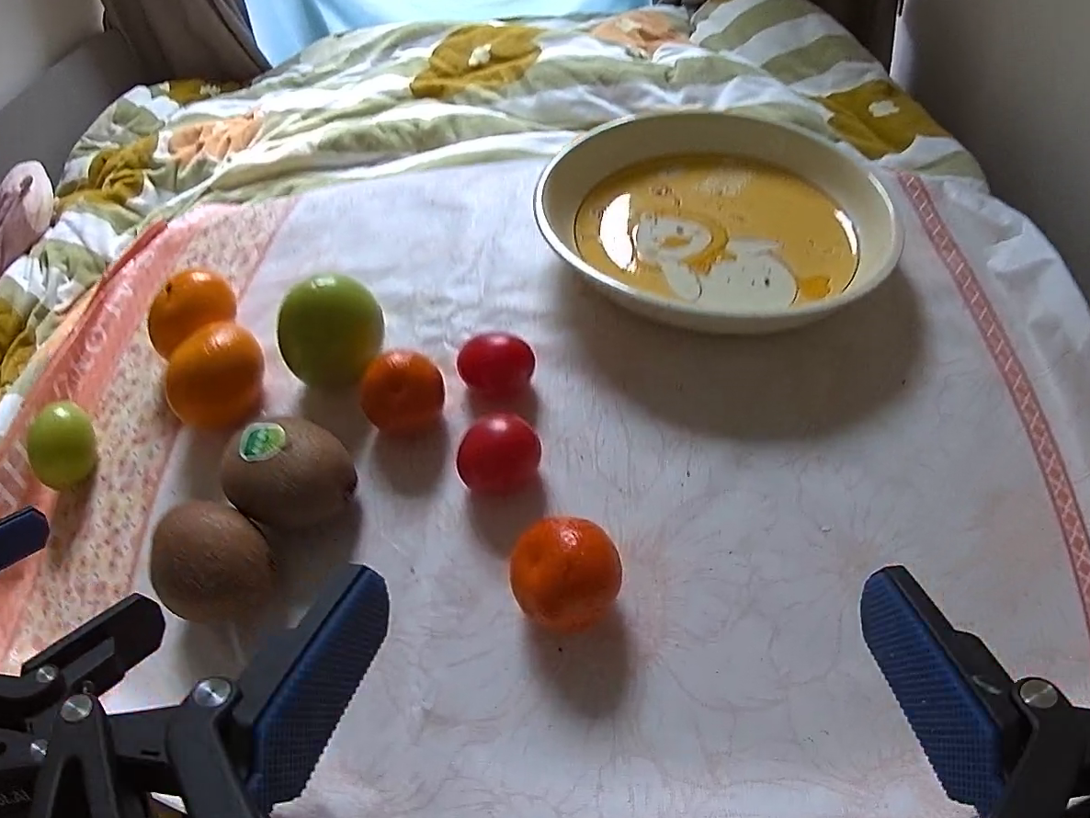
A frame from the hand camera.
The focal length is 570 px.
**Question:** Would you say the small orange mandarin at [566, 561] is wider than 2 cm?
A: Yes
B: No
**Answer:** A

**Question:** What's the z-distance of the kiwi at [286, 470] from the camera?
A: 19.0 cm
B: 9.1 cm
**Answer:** A

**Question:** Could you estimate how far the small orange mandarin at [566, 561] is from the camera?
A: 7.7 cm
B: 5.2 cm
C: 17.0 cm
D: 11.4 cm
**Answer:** C

